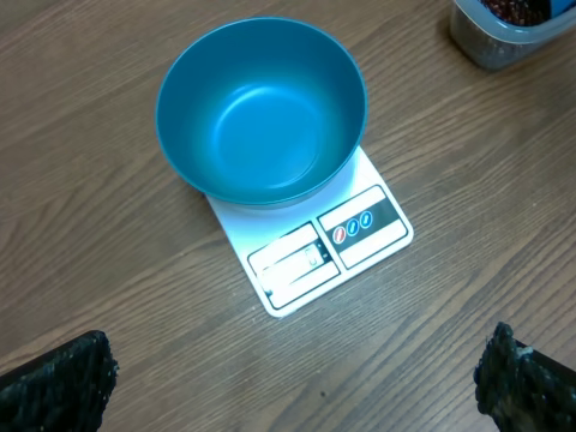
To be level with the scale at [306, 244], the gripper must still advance 236 millimeters.
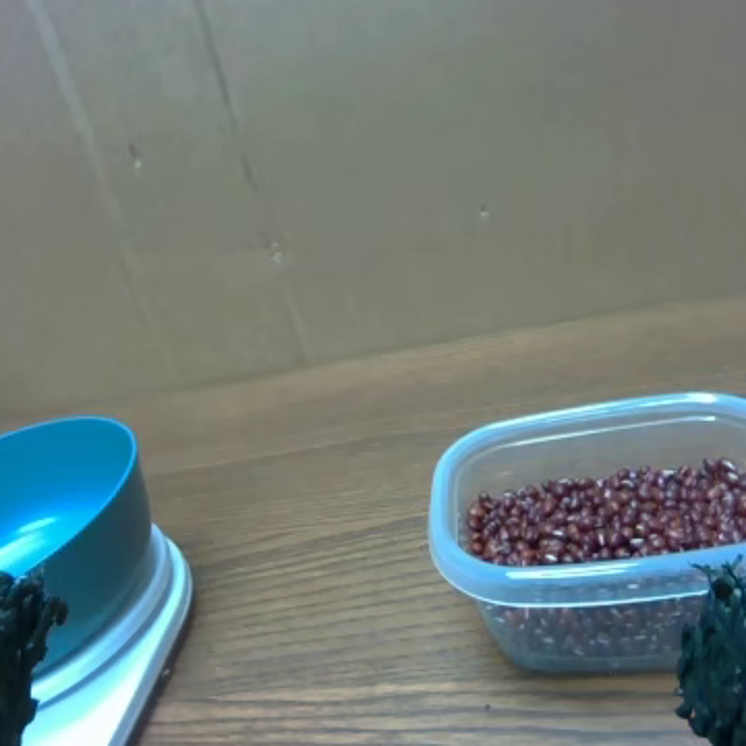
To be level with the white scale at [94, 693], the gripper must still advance 148 millimeters.
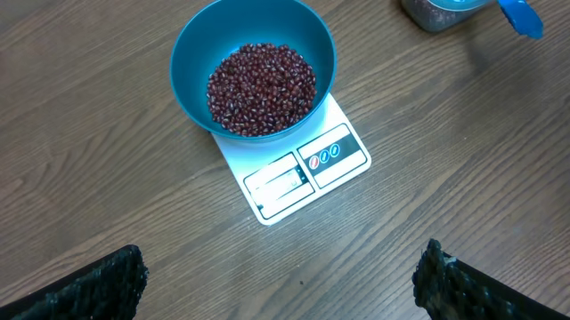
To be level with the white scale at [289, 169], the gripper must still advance 232 millimeters.
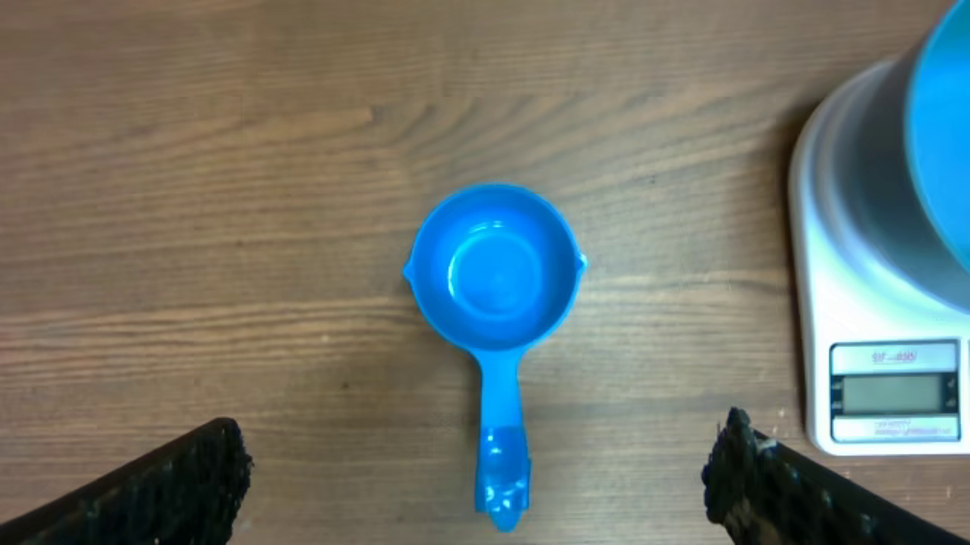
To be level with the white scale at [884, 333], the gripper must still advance 152 millimeters.
